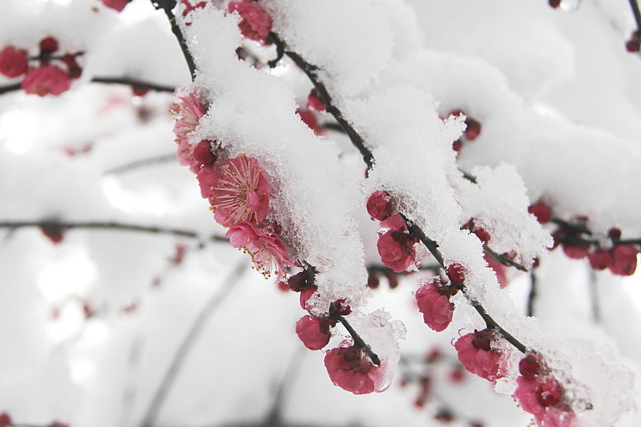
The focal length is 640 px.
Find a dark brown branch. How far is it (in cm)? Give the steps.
Position in the image: (369, 163)
Endpoints: (271, 33), (523, 352)
Apparent span = √((523 - 271)² + (352 - 33)²) = 407 px
Actual span ≈ 11.7 cm
Depth = focal length × actual span / apparent span = 640 × 11.7 / 407 = 18.4 cm
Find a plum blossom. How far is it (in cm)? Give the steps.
Position in the image: (186, 127)
Endpoints: (186, 94), (191, 171)
Apparent span = √((191 - 186)² + (171 - 94)²) = 77 px
Actual span ≈ 2.3 cm
Depth = focal length × actual span / apparent span = 640 × 2.3 / 77 = 19.1 cm
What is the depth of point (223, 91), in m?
0.183
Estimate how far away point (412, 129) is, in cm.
19.1
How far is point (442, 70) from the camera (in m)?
0.292
